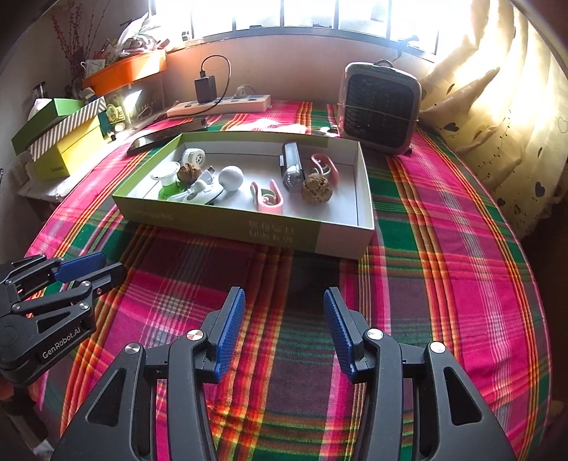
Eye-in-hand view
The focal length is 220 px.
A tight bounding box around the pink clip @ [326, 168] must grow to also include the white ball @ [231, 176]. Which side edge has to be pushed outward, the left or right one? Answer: left
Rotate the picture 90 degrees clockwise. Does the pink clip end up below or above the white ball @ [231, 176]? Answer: below
